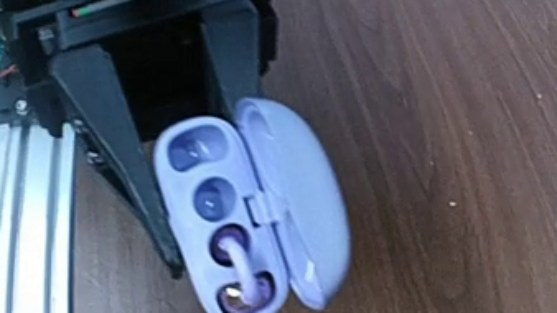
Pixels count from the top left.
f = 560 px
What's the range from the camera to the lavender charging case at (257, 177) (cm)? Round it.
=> 16 cm
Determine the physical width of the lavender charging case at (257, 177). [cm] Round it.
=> 5 cm
